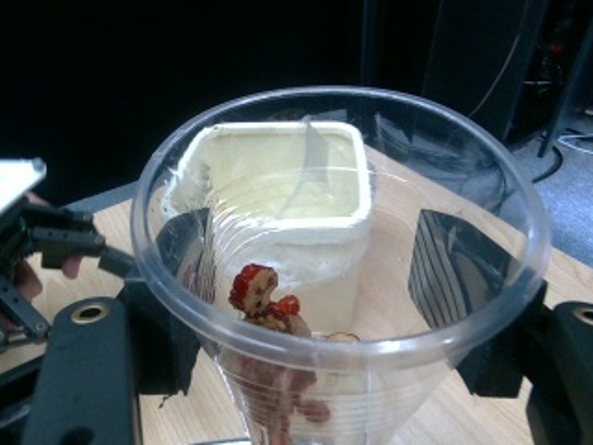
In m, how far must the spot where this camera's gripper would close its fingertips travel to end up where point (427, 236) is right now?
0.04

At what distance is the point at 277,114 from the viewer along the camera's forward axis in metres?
0.13

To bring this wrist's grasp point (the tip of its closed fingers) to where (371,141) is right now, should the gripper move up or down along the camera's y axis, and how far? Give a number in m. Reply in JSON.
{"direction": "up", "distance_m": 0.034}

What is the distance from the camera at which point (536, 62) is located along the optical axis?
1545 mm

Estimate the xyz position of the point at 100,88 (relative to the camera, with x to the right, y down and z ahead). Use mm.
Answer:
(-539, -370, 1076)

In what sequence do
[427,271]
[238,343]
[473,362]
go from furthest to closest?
[427,271] > [473,362] > [238,343]

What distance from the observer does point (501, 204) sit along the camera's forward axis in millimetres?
90

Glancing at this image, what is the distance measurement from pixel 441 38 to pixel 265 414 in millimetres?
1570

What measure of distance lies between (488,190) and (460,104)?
1565 mm

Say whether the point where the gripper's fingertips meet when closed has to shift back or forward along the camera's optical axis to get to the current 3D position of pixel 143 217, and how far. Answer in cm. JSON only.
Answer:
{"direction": "back", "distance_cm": 3.5}

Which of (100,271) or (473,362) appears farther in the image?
(100,271)

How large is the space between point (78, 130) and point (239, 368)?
1.22 m

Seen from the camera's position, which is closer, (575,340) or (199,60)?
(575,340)

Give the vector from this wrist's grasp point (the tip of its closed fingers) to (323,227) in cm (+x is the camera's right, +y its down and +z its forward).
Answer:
(0.8, -0.5, 4.8)

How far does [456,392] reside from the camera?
333 mm

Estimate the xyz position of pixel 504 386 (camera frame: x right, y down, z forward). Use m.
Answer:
(0.042, 0.033, 0.084)

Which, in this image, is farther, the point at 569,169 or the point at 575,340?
the point at 569,169

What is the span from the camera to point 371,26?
1.43 meters

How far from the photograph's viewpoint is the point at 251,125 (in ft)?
0.42

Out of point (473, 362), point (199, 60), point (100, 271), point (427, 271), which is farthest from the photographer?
point (199, 60)

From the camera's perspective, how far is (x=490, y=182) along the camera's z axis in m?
0.10

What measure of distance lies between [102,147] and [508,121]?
139.6cm

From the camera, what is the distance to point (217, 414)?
325 millimetres

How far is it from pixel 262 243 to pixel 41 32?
1075 millimetres

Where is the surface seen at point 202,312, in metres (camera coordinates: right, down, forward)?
(-0.015, 0.014, 0.062)

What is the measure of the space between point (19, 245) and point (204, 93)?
3.688 ft

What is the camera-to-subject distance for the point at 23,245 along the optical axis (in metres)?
0.27
